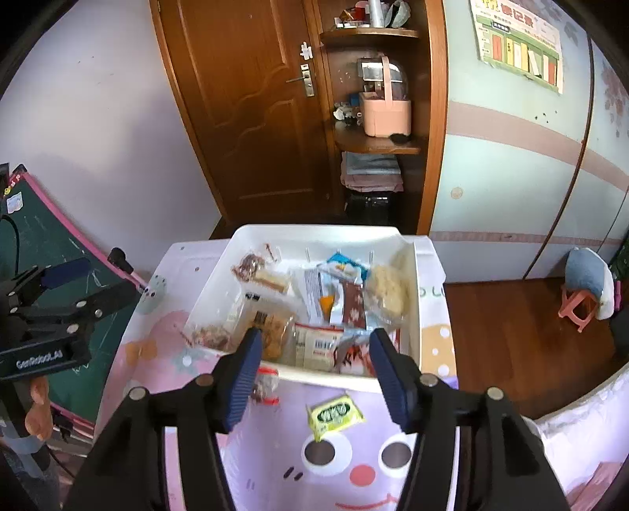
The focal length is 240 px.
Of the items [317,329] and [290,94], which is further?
[290,94]

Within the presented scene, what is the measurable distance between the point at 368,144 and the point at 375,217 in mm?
440

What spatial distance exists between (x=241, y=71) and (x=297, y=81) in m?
0.318

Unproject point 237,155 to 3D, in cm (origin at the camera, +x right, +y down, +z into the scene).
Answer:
(-49.4, -72.6, 133.9)

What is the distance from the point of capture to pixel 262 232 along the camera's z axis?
1.423ft

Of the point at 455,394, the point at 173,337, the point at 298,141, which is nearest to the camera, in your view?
the point at 455,394

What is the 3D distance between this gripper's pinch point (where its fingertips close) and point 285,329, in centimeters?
20.3

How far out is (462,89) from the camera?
449 millimetres

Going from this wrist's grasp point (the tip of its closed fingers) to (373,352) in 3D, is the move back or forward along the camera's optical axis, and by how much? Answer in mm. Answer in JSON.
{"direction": "back", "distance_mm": 21}

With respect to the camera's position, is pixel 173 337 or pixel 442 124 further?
pixel 442 124

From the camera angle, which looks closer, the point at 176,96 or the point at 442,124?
the point at 442,124

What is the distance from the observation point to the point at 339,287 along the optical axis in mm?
339

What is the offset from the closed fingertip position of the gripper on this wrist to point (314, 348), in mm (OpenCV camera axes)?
(-2, 68, 184)

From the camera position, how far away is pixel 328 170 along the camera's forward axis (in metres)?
1.380

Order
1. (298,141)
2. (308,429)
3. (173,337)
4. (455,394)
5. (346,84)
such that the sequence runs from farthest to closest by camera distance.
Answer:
1. (298,141)
2. (346,84)
3. (173,337)
4. (308,429)
5. (455,394)

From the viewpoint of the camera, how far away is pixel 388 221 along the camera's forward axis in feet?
3.735

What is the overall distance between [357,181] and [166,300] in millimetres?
902

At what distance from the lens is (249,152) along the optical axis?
1.320 meters

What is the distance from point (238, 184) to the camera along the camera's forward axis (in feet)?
4.945

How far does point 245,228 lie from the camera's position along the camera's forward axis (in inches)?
16.96

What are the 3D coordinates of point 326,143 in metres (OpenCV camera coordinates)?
(0.064, -0.733, 1.245)

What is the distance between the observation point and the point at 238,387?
78 mm

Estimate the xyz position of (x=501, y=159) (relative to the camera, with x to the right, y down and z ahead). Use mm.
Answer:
(655, -392, 586)

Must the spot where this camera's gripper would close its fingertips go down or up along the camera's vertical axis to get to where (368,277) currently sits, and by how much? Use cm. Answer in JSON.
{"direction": "up", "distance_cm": 2.6}

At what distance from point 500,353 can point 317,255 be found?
1055mm

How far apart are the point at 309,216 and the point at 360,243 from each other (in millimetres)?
1290

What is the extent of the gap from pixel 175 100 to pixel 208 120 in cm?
28.1
